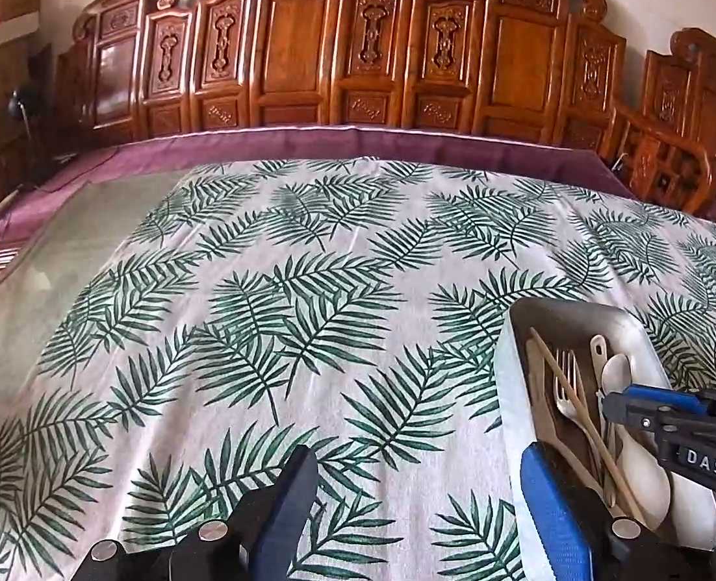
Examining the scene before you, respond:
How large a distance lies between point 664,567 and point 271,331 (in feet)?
1.041

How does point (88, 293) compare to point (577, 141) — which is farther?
point (577, 141)

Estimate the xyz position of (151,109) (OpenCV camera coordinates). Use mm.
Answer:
(-759, -669, 1198)

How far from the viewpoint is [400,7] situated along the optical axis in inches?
39.80

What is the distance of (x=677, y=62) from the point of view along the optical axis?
2.975 ft

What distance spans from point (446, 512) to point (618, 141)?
4.198 feet

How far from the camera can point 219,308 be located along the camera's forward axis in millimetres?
358

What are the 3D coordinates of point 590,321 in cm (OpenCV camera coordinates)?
(19.0, 2.1, 28.8)

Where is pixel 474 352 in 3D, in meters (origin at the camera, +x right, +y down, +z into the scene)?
(0.095, 0.050, 0.313)

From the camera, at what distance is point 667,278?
41.1cm

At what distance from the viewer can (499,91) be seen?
1.089 meters

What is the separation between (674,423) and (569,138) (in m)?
1.255

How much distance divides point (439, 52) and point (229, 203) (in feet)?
3.001

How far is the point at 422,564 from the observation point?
18.6 centimetres

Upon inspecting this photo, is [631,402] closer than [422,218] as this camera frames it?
Yes

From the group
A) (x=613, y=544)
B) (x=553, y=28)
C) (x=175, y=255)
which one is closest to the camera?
(x=613, y=544)

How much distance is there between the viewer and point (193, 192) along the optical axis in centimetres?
56.0

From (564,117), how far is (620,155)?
218 mm

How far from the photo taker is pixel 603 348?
0.292 m

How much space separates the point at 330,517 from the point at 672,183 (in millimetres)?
1033

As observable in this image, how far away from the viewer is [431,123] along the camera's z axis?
1.168m

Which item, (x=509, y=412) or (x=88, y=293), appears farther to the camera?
(x=88, y=293)

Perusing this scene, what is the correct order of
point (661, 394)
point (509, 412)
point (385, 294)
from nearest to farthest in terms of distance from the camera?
1. point (661, 394)
2. point (509, 412)
3. point (385, 294)
